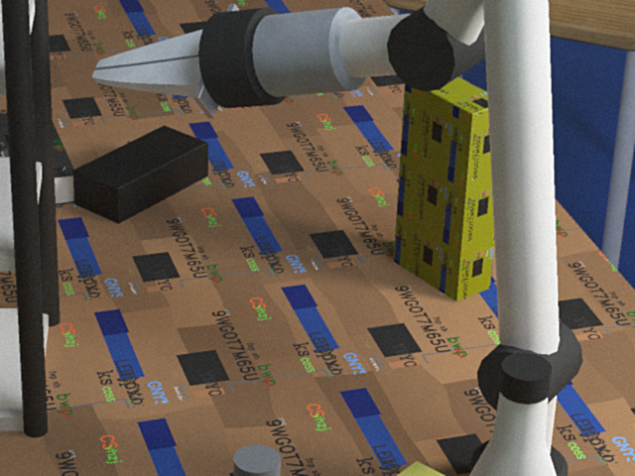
What's the 3D distance the box at pixel 445,189 to the point at 77,61?
(1) 0.93m
(2) 0.59m
Answer:
(2) 0.59m
Need depth of the box at pixel 445,189 from the camera.
(1) 3.24m
(2) 1.59m
Answer:
(2) 1.59m
Which one is less deep in the scene, the point at 565,419 or the point at 112,219?
(1) the point at 112,219
(2) the point at 565,419
Answer:
(2) the point at 565,419
Which is nearer in depth, the point at 439,171 or the point at 592,123?
(1) the point at 439,171
(2) the point at 592,123
Answer:
(1) the point at 439,171
how far away is the point at 435,20 from the camera in this shot
(1) 1.26m
(2) 2.28m
(3) 4.13m
Answer:
(1) 1.26m
What's the camera's distance to the point at 77,61?
(1) 9.11m
(2) 2.02m
(3) 19.34m
(4) 4.30m
Answer:
(2) 2.02m
What's the spatial distance between the point at 112,219 and the point at 565,419?
(1) 0.29m
(2) 0.80m
(3) 0.48m
Answer:
(3) 0.48m
